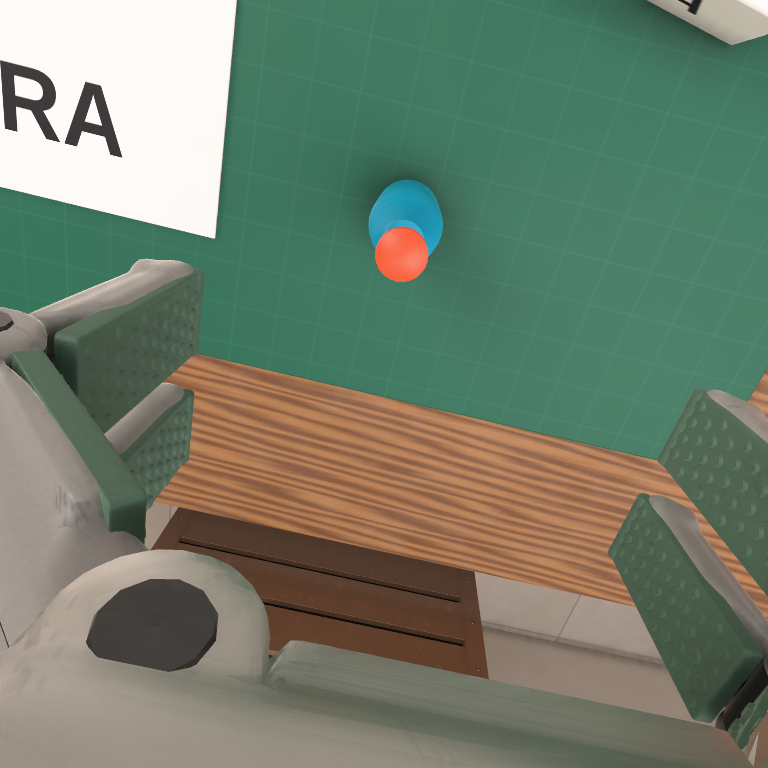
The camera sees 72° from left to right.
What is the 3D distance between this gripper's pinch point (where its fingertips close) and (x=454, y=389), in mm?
525

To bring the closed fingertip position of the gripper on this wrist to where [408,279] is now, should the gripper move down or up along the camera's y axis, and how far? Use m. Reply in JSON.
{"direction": "up", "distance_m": 0.082}

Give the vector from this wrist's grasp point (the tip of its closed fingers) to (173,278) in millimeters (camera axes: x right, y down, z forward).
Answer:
(-52, -31, -23)

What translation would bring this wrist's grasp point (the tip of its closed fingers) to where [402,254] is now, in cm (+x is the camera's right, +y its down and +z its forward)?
(0.2, -9.6, 22.4)

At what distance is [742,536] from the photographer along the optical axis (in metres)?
0.10

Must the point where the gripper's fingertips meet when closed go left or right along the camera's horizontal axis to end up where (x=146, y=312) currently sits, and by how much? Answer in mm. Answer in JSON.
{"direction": "left", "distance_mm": 52}

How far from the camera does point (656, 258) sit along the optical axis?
56.9 cm

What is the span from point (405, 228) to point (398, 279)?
0.112 ft

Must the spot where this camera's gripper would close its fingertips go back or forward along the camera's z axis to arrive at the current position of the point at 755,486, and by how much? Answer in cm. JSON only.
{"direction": "back", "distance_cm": 3.2}

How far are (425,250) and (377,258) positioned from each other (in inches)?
1.29

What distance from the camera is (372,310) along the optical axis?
2.005 feet

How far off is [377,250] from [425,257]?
0.03 m

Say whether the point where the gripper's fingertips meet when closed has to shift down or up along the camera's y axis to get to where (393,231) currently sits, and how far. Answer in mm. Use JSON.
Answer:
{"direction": "up", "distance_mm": 111}

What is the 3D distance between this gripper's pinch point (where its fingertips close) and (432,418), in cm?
54.5

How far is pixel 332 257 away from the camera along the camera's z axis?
588 mm

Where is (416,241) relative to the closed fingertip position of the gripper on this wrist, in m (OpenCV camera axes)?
(0.011, -0.105, 0.223)

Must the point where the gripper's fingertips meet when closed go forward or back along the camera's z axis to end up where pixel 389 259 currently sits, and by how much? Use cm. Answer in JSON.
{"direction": "forward", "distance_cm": 22.6}

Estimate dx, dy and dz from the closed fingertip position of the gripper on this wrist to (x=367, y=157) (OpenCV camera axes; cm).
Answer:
(-2.7, -24.3, 41.5)

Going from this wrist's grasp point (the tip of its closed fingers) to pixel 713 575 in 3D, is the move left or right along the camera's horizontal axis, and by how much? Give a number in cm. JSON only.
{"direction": "right", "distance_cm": 5.7}

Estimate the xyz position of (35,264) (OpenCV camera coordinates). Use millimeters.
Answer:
(-403, -138, 611)
